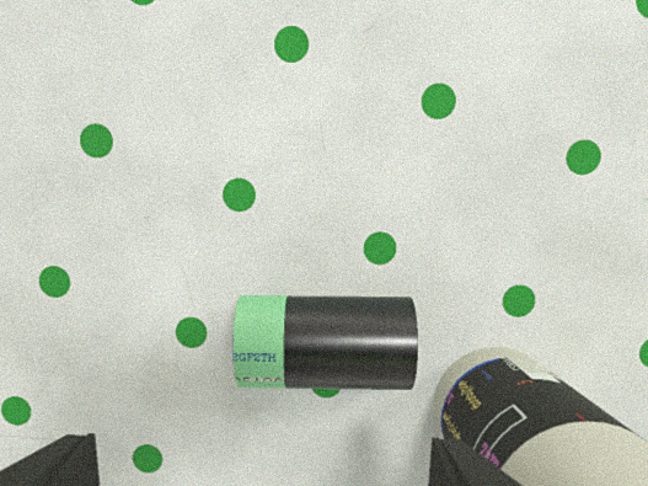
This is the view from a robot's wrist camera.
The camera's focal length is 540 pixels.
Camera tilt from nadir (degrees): 4
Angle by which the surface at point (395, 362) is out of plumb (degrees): 81
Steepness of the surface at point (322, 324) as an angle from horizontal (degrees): 36
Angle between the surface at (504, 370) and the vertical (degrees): 0
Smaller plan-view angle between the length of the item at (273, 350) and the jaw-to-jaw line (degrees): 0
